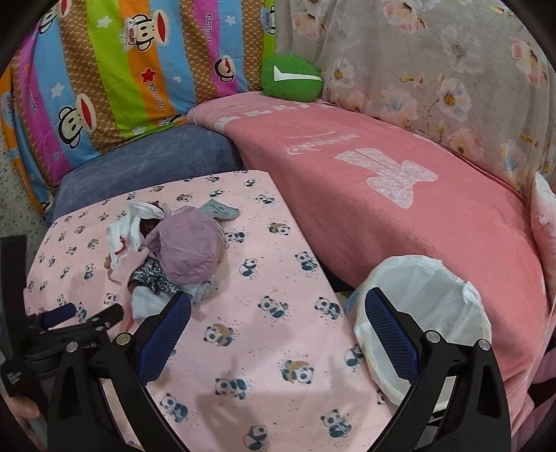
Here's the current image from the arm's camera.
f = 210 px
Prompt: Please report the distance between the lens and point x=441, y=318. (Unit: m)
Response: 0.290 metres from the camera.

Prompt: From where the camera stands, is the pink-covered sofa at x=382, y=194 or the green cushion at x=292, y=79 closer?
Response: The pink-covered sofa is in front.

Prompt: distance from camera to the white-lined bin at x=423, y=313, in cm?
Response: 33.0 centimetres from the camera.

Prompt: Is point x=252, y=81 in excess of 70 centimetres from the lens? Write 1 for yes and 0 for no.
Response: 1

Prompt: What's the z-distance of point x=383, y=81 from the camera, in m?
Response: The depth is 0.709 metres.

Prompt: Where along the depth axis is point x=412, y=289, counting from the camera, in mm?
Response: Close to 330 millimetres.

